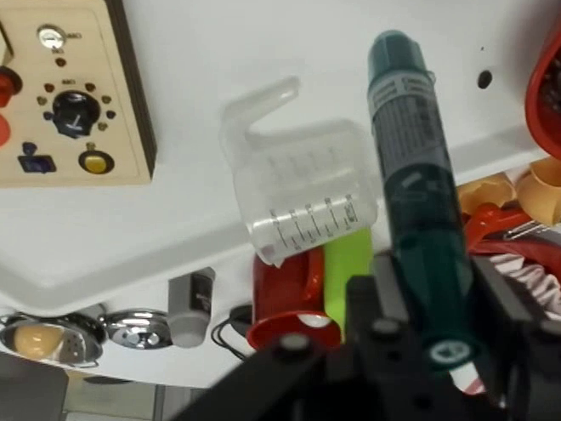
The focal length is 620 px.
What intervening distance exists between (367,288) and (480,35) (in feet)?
0.935

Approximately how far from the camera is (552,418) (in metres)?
0.103

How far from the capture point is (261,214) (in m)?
0.414

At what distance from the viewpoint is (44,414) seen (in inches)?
43.08

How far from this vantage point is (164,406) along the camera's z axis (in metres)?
1.331

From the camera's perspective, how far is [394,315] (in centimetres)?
13.6

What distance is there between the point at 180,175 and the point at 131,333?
0.929 ft

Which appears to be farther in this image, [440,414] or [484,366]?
[484,366]

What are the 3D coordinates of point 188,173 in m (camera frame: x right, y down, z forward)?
(-0.070, -0.029, 0.483)

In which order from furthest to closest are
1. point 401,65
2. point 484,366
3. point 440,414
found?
point 401,65 > point 484,366 > point 440,414

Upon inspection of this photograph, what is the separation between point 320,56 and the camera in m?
0.398

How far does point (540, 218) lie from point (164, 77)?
0.971ft

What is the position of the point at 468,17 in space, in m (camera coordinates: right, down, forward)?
(0.114, -0.117, 0.376)

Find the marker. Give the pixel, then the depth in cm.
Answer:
(412,145), 17.6 cm

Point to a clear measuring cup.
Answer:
(308, 186)

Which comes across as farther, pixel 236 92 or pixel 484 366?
pixel 236 92

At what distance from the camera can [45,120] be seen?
40.1 cm

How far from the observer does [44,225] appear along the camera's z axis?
20.90 inches

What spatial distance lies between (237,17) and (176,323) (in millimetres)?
303
